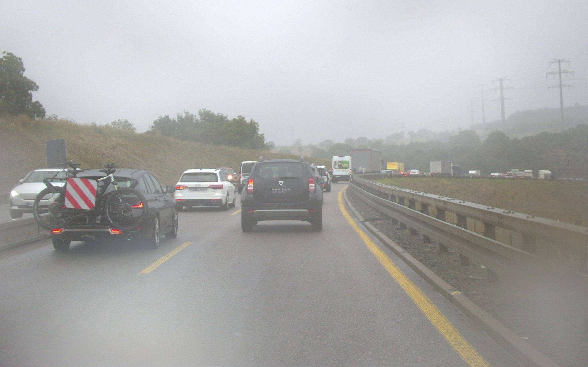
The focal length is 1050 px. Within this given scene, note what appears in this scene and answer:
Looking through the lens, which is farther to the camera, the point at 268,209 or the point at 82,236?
the point at 268,209

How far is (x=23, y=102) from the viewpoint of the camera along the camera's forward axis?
54.2ft

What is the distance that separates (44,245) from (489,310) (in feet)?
28.4

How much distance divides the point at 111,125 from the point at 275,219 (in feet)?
23.0

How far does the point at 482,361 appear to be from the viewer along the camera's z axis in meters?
7.83

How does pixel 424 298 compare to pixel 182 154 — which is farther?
pixel 182 154

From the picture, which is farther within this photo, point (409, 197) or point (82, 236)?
point (409, 197)

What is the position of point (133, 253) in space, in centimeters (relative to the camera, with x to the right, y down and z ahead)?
(-258, 118, 1705)

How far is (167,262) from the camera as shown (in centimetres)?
1675

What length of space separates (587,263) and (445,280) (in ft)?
15.5

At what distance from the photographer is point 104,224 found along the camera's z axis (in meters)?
16.8

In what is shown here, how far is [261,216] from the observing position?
22.4 m

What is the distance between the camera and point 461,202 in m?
14.7

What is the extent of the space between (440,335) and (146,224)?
27.8ft

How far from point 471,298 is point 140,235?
7653mm

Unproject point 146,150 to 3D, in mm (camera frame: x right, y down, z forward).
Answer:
(-2332, -470, 16863)

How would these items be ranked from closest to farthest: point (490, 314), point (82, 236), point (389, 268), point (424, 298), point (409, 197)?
point (490, 314) < point (424, 298) < point (389, 268) < point (82, 236) < point (409, 197)

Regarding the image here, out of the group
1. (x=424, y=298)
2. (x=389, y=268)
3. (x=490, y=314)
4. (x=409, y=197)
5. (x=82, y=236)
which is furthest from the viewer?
(x=409, y=197)

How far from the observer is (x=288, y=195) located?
22.2 meters

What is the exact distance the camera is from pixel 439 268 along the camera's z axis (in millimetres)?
13858

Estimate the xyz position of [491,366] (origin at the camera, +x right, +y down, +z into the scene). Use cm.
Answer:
(146, 136, 768)

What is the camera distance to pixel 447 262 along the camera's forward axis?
15.1 meters

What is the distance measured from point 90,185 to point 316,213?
6.68 metres
